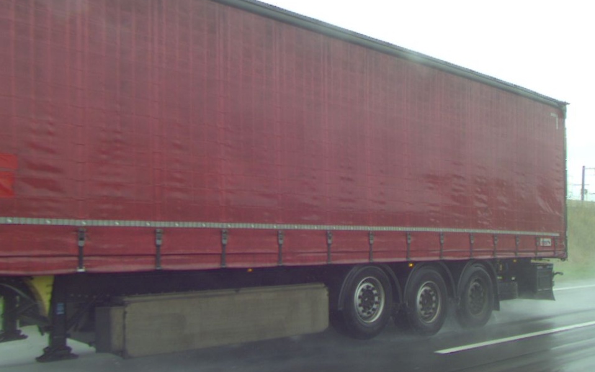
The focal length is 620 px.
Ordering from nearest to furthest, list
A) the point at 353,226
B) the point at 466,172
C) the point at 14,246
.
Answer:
the point at 14,246 < the point at 353,226 < the point at 466,172

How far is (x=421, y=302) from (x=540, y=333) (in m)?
1.69

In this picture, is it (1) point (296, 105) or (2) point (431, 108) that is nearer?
(1) point (296, 105)

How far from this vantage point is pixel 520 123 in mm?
10802

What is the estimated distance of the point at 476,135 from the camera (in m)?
9.86

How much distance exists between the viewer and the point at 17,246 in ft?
16.9

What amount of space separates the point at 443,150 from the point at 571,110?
428cm

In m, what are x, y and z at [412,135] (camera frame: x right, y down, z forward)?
(1.63, -0.68, 8.82)

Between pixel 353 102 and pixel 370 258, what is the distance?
1961 millimetres

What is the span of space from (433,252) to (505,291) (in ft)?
6.07

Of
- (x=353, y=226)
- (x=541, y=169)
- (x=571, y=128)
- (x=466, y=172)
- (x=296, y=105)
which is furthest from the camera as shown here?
(x=571, y=128)

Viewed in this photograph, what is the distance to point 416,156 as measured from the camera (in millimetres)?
8839

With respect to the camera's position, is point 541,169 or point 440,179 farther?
point 541,169

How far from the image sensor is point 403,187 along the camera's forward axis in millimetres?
8627

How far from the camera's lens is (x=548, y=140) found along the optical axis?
1146 cm

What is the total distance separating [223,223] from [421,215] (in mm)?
3451

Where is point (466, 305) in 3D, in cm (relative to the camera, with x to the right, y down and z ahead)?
(268, 182, 969)

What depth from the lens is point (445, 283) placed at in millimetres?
9266

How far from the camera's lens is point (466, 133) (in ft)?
31.8

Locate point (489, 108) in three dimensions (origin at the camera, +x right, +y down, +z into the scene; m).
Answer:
(3.11, -1.19, 10.16)

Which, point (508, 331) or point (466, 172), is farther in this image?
point (466, 172)

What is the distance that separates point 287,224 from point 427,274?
2.83 m

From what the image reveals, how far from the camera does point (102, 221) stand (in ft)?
18.5
